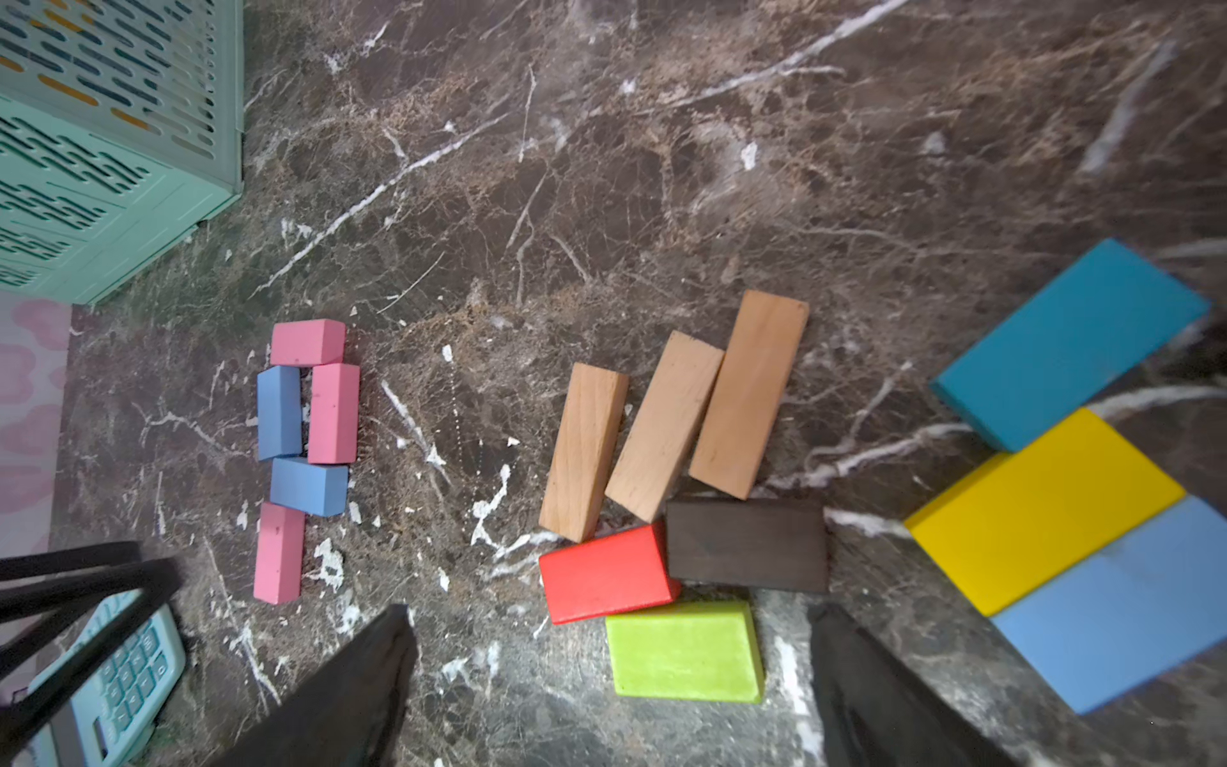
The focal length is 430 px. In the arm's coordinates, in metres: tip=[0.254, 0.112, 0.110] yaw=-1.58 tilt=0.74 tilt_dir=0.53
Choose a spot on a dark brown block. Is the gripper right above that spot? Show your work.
Dark brown block: pixel (747, 544)
Spot straight below the gripper: (704, 553)
Offset right in the image ≈ 0.017 m
Offset up in the image ≈ 0.004 m
Image right, in the arm's axes = (cos(yaw), sin(yaw)) = (cos(-1.58), sin(-1.58)) = (-0.009, -1.000)
Image up, in the arm's axes = (-sin(yaw), cos(yaw)) = (1.000, -0.009)
Move = offset right * image right + offset up * image up = 0.017 * (-0.009, -1.000) + 0.004 * (1.000, -0.009) = (0.004, -0.017) m
New position = tip + move = (0.254, 0.112) + (0.004, -0.017) = (0.258, 0.095) m
Distance to move = sqrt(0.004^2 + (-0.017)^2) = 0.017 m
Lined up (within 0.02 m)? 0.017 < 0.02, so yes
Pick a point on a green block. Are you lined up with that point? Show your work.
Green block: pixel (684, 654)
Spot straight below the gripper: (704, 553)
Offset right in the image ≈ -0.010 m
Offset up in the image ≈ -0.037 m
Image right, in the arm's axes = (cos(yaw), sin(yaw)) = (cos(-1.58), sin(-1.58)) = (-0.009, -1.000)
Image up, in the arm's axes = (-sin(yaw), cos(yaw)) = (1.000, -0.009)
Move = offset right * image right + offset up * image up = -0.010 * (-0.009, -1.000) + (-0.037) * (1.000, -0.009) = (-0.037, 0.010) m
New position = tip + move = (0.254, 0.112) + (-0.037, 0.010) = (0.217, 0.122) m
Distance to move = sqrt((-0.037)^2 + 0.010^2) = 0.038 m
Lined up (within 0.02 m)? 0.038 >= 0.02, so no
